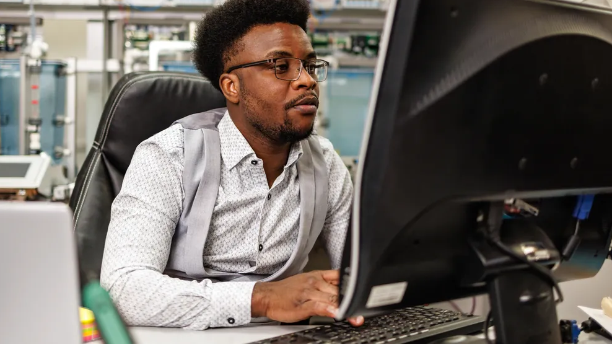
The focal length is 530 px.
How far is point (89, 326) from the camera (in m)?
0.667
